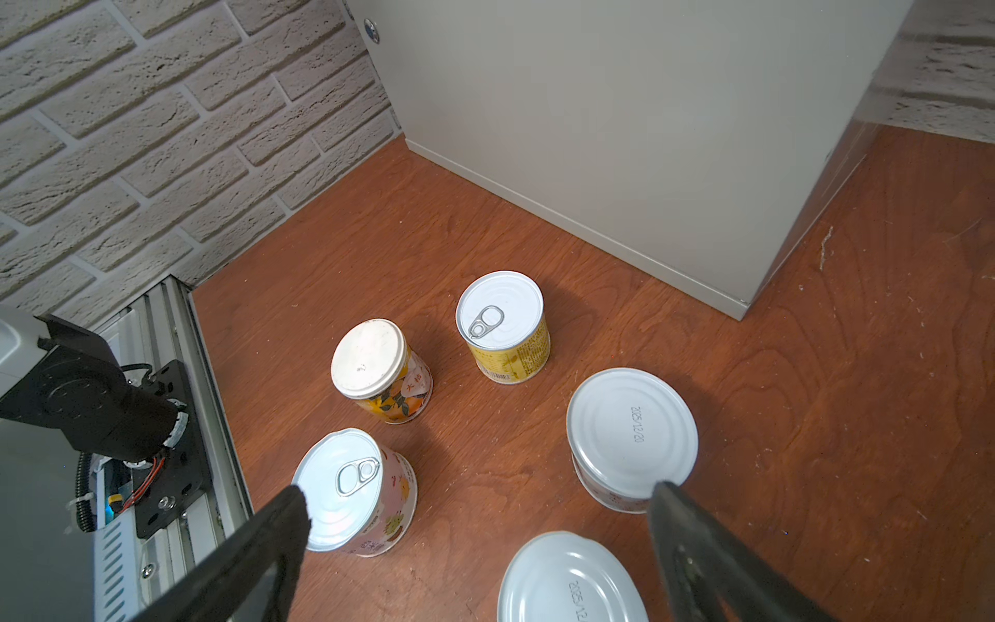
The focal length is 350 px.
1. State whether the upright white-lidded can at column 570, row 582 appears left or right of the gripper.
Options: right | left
right
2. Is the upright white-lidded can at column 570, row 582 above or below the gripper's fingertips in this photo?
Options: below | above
below
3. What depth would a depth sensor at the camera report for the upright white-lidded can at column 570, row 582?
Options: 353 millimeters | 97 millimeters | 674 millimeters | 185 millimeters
185 millimeters
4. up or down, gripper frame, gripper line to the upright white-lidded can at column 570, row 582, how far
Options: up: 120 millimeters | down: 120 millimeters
down: 120 millimeters
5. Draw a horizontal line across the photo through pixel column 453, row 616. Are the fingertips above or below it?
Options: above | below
above
